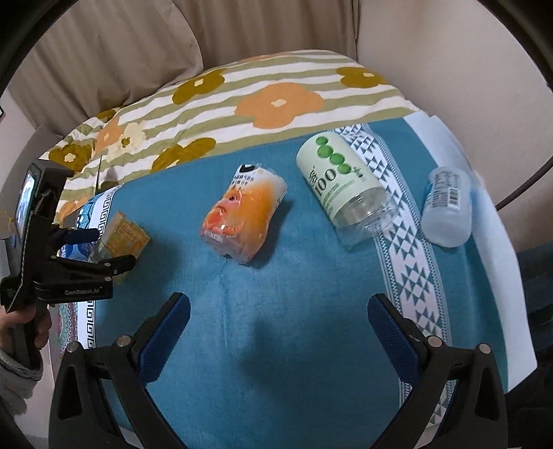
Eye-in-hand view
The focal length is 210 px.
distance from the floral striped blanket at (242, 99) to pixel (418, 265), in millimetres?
Close to 726 millimetres.
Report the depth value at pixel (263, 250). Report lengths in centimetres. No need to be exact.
I'd say 22 centimetres.
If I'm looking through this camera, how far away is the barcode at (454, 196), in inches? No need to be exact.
Looks like 6 inches.
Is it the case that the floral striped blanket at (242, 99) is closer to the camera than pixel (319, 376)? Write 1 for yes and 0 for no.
0
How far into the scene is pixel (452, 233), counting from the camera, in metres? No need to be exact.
0.16 metres, roughly.
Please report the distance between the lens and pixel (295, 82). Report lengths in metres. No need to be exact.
Somewhere near 0.63 metres.
